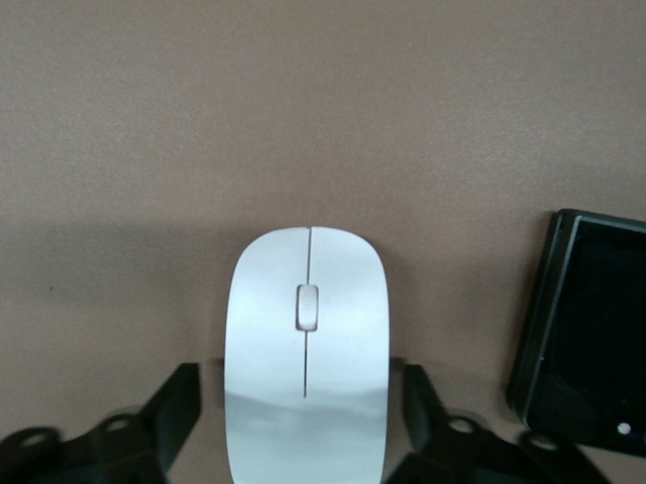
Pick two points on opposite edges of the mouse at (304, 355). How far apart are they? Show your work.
True size ≈ 5.5 cm
Opposite edges: (225, 355), (388, 355)
Apparent size = 388 − 225 = 163 px
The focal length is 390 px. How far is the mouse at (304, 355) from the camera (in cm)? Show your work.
Distance = focal length × true size ÷ apparent size = 390 × 5.5 ÷ 163 = 13.2 cm
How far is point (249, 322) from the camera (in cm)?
13.2
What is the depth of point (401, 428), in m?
0.15
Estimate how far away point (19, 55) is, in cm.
14.8
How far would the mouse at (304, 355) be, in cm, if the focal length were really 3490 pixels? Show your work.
Distance = focal length × true size ÷ apparent size = 3490 × 5.5 ÷ 163 = 117.8 cm
